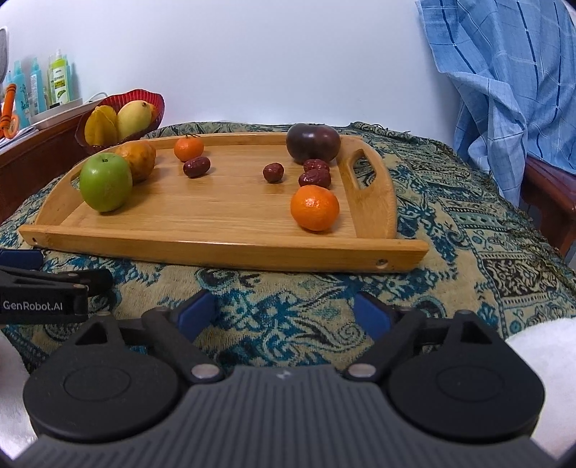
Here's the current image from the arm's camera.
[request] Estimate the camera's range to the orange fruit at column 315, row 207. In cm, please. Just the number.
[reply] 19.2
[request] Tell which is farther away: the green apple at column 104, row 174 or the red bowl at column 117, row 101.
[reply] red bowl
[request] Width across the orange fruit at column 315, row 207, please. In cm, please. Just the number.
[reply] 3.7
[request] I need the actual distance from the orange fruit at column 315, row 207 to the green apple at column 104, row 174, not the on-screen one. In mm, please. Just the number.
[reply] 196
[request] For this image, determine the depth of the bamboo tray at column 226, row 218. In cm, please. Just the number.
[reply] 22.4
